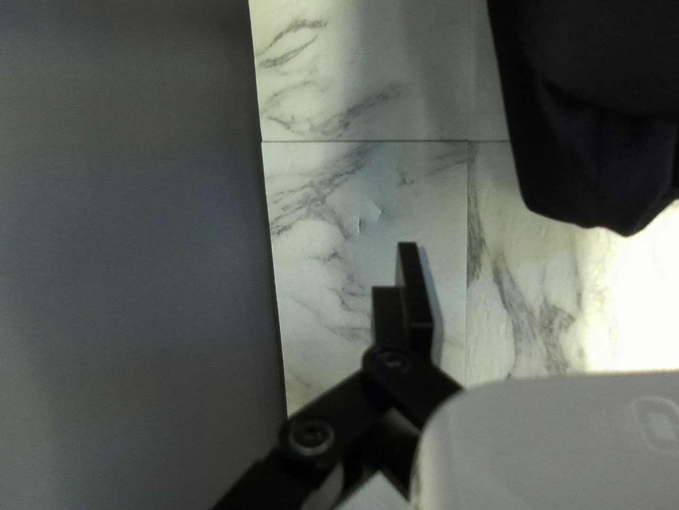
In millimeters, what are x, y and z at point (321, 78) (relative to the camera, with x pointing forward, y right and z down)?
(311, -11, -107)

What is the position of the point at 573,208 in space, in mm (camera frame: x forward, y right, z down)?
(199, 92, -18)

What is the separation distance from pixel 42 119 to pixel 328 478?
0.865 feet

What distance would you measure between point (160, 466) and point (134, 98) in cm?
24.4

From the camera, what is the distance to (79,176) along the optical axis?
0.290 metres

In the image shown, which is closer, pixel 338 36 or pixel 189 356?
pixel 338 36

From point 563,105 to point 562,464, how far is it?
0.145 meters

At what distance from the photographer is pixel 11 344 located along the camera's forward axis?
0.911 feet

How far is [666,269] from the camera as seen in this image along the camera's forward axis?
0.216 metres

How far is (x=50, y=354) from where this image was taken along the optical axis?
0.961 feet

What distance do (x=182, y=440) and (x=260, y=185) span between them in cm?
19.1

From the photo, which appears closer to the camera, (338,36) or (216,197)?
(338,36)

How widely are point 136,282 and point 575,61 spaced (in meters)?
0.269

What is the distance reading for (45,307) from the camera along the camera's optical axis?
28.7 centimetres

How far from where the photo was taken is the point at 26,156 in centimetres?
27.0

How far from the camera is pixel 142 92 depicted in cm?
30.9

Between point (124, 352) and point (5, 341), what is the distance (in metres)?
0.066

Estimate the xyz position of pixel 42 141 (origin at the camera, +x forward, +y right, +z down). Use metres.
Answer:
(0.274, -0.156, -0.060)

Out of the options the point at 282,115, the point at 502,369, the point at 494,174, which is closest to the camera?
the point at 494,174

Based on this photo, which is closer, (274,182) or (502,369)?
(502,369)

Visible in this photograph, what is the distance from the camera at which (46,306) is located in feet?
0.941

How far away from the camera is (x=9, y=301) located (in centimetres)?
27.4

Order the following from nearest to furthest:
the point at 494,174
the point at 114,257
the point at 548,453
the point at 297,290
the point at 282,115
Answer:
1. the point at 548,453
2. the point at 494,174
3. the point at 114,257
4. the point at 282,115
5. the point at 297,290
